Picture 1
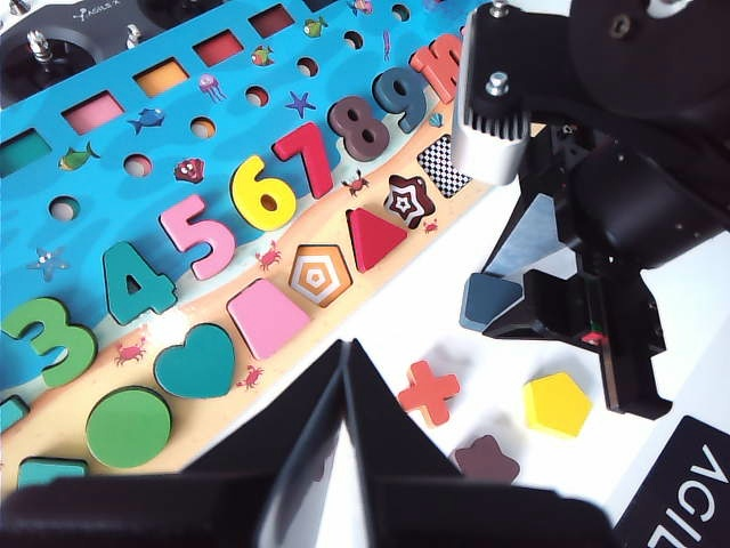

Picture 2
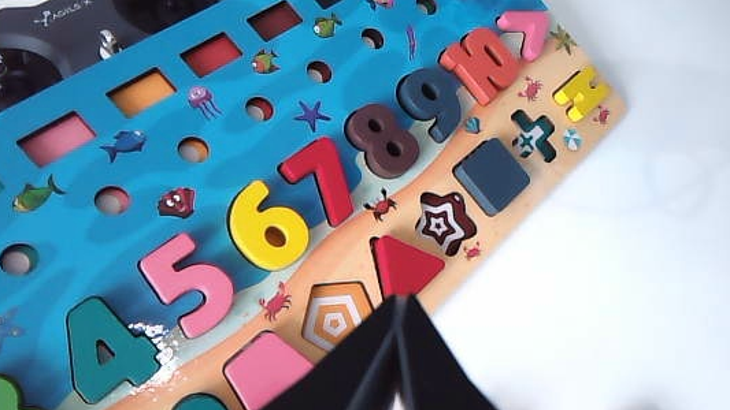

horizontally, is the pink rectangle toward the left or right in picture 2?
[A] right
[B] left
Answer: B
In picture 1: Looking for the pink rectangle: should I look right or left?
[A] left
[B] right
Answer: A
